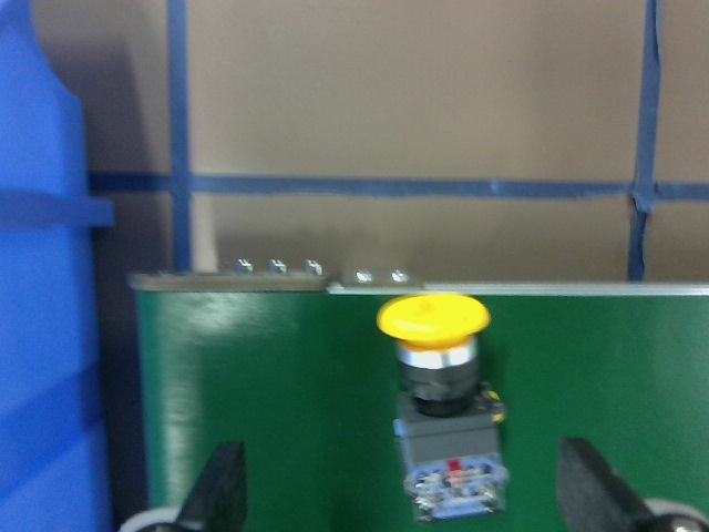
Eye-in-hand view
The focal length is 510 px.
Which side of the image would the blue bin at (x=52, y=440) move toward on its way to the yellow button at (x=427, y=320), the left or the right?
right
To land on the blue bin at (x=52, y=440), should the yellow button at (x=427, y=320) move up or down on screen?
down
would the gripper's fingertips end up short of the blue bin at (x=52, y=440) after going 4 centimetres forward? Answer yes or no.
yes
